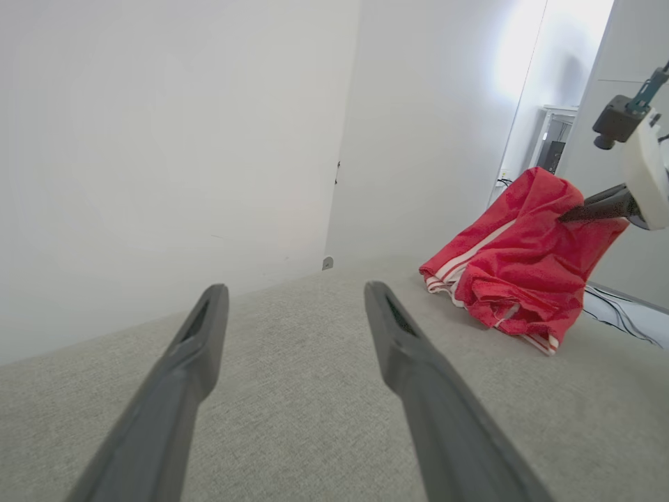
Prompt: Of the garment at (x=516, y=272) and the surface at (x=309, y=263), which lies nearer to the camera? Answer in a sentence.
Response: Of the garment at (x=516, y=272) and the surface at (x=309, y=263), the shallower in depth is the garment at (x=516, y=272).

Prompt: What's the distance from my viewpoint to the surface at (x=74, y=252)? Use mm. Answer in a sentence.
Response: Measured from the camera, the surface at (x=74, y=252) is 371 millimeters away.

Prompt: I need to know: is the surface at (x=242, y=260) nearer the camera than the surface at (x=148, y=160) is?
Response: No.

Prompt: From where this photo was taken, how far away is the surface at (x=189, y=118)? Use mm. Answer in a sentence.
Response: The surface at (x=189, y=118) is at a depth of 421 millimeters.

